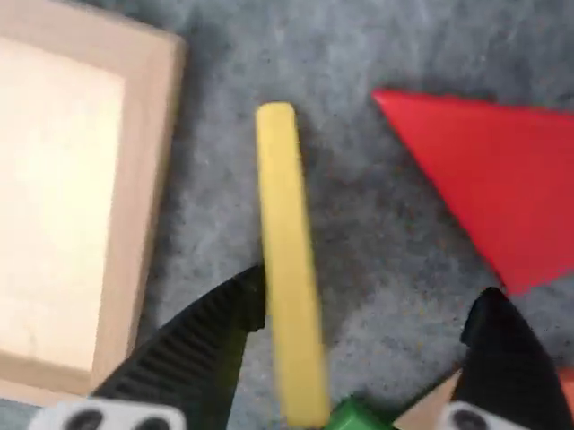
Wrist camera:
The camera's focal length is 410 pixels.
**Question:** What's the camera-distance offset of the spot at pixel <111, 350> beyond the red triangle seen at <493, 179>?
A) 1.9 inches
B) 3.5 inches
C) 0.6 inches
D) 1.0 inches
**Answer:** D)

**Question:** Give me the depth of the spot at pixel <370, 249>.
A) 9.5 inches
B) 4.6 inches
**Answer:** B)

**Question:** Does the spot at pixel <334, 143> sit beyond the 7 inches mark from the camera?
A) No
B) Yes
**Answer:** A)

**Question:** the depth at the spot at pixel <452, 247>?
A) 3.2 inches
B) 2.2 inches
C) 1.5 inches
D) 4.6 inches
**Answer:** D)

